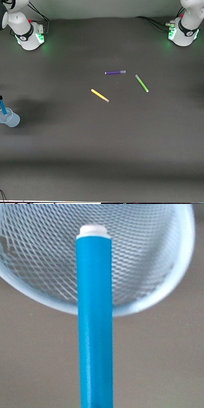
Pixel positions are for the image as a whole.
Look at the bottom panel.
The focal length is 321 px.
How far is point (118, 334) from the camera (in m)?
0.325
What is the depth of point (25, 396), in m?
0.487
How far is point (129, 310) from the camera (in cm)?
15.0
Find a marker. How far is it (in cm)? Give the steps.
Position in the image: (95, 337)
Edge pixels: (79, 377), (112, 377)
Apparent size = 112 - 79 = 33 px
True size ≈ 1.4 cm
Depth = focal length * true size / apparent size = 321 * 1.4 / 33 = 13.6 cm
